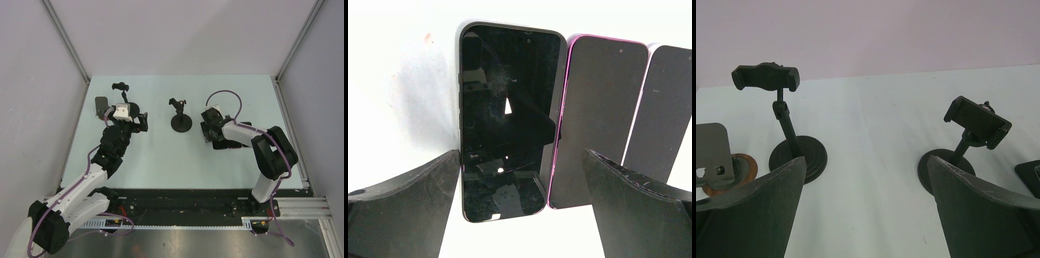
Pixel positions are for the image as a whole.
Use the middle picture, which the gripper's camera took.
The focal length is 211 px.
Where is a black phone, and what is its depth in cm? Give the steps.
Position in the image: (503, 118)
Endpoints: (511, 25), (511, 218)
Size in the image = 218 - 25 = 193 px
Physical size ≈ 14.7 cm
Distance from the camera = focal length · physical size / size in the image = 211 · 14.7 / 193 = 16.1 cm
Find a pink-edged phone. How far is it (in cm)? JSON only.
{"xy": [598, 118], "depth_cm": 17.2}
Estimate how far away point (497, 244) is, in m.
0.189
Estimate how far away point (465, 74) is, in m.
0.133
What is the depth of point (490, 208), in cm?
16.9
